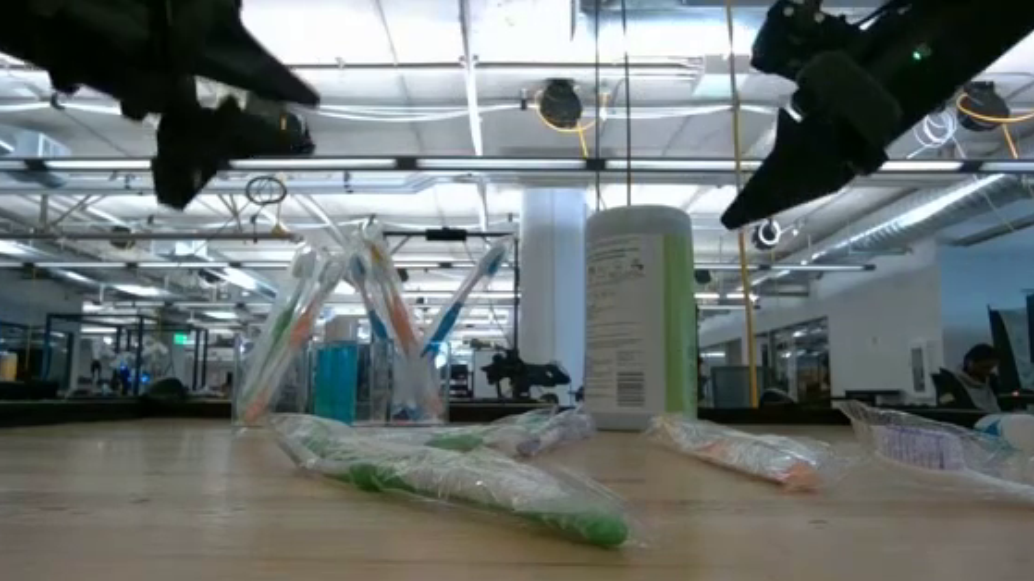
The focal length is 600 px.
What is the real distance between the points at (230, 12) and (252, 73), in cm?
4.2
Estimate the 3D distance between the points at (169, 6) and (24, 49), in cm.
9.8
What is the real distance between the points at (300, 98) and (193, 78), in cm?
8.7
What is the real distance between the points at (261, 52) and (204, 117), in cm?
6.7
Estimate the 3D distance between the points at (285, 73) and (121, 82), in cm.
9.0
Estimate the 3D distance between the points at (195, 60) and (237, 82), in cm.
2.2
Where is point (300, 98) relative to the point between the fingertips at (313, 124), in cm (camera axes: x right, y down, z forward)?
-0.1, -0.8, -2.1
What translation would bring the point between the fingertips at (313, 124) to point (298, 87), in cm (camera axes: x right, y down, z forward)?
-0.2, -1.4, -2.0
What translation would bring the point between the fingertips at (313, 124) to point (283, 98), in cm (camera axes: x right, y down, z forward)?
-1.0, -0.7, -2.2
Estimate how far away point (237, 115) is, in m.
0.382
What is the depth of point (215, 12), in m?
0.334
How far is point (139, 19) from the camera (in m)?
0.331
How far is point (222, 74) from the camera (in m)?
0.328
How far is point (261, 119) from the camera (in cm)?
38.4
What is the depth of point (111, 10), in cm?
32.9
